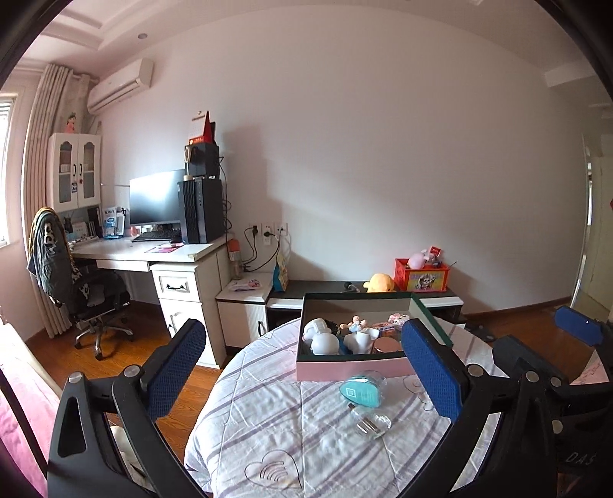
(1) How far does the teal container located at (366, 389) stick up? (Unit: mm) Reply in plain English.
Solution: It stands 43 millimeters high.
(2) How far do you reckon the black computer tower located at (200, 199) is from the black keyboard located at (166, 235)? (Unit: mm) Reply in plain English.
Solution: About 444 millimeters.
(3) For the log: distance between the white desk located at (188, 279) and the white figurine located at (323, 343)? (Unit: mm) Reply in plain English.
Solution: Approximately 915 millimeters.
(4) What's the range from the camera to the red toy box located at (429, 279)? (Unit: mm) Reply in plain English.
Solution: It's roughly 1283 millimeters from the lens.
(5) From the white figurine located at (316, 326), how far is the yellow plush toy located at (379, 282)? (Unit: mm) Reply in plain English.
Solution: That's roughly 963 millimeters.
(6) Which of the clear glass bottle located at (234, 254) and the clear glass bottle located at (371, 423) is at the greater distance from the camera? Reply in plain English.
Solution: the clear glass bottle located at (234, 254)
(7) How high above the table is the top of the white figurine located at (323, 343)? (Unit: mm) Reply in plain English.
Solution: It reaches 69 millimeters.
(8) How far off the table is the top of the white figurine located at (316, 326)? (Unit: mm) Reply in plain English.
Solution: Its top is 83 millimeters up.
